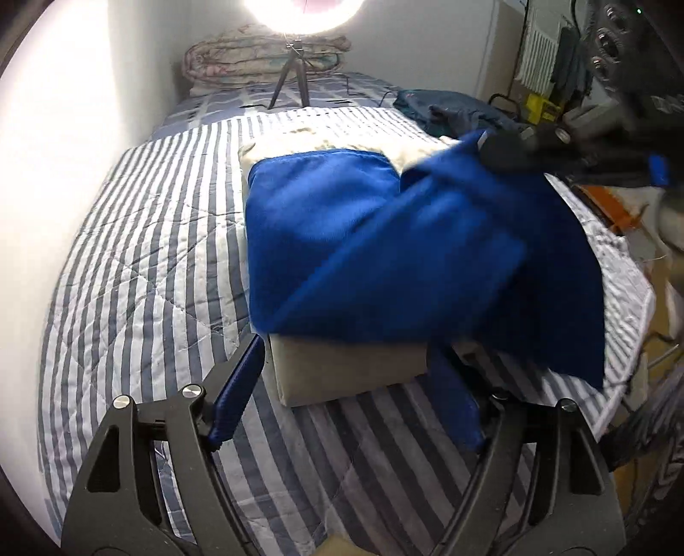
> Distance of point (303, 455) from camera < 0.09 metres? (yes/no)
no
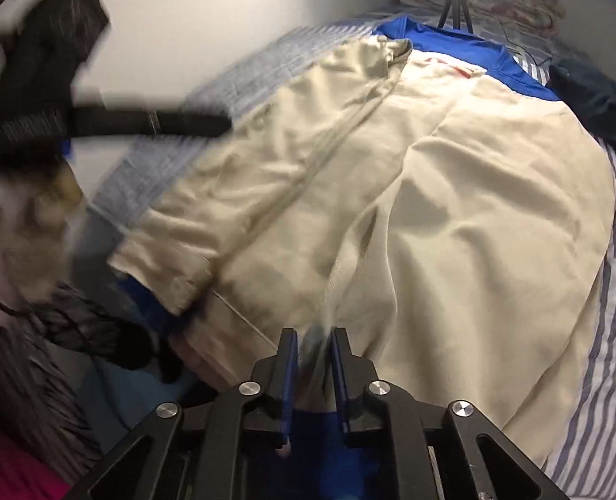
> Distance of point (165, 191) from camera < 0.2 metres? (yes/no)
no
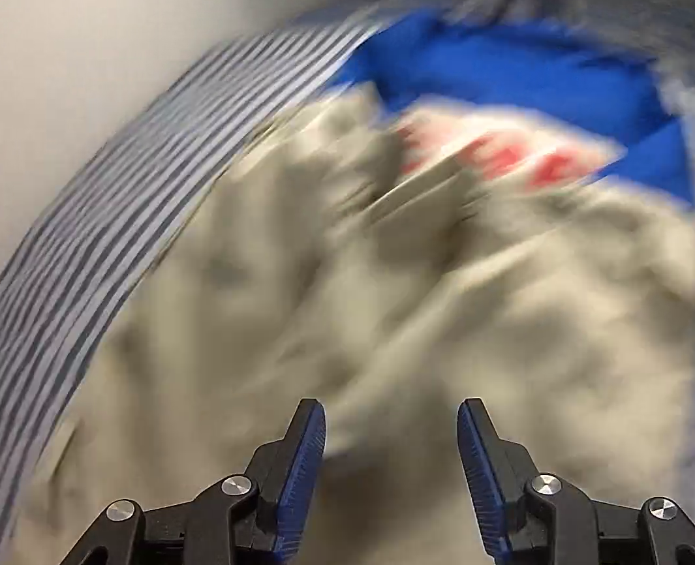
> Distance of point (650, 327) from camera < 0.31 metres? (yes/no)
yes
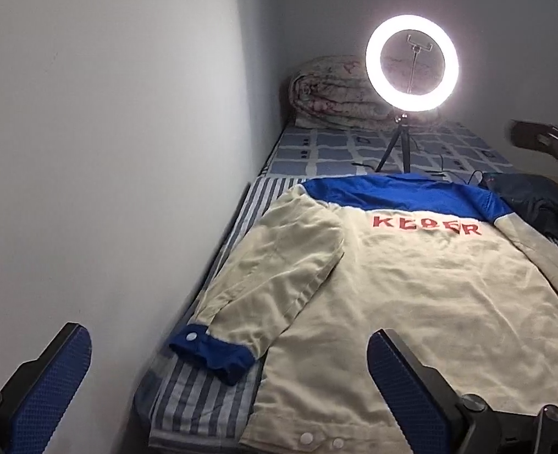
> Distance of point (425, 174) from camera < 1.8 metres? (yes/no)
yes
